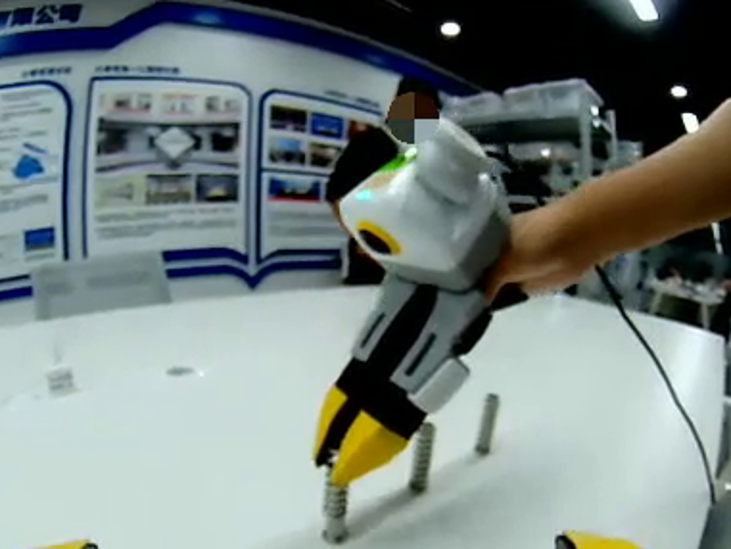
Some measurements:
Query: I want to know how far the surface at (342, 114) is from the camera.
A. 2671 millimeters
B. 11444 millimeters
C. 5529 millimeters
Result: A
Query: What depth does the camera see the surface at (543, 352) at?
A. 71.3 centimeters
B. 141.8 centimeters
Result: A
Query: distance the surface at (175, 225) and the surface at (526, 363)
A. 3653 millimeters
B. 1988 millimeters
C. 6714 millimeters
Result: B
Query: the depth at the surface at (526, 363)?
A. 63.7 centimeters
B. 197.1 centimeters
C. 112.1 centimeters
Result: A
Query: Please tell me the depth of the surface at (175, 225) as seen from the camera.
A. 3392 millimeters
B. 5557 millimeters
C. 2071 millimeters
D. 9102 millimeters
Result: C
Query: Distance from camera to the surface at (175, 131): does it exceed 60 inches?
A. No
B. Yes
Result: B
